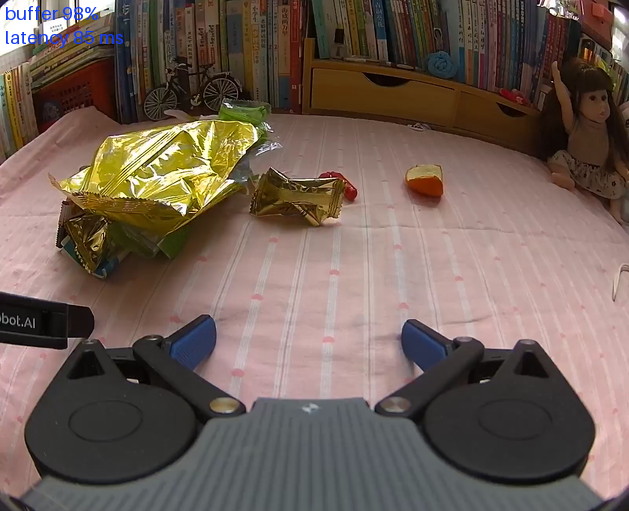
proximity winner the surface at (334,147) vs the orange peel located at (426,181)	the orange peel located at (426,181)
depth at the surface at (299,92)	426 mm
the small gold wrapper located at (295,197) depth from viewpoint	204 mm
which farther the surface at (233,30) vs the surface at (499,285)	the surface at (233,30)
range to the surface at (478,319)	160 mm
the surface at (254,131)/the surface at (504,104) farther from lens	the surface at (504,104)
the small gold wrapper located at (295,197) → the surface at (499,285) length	163 mm
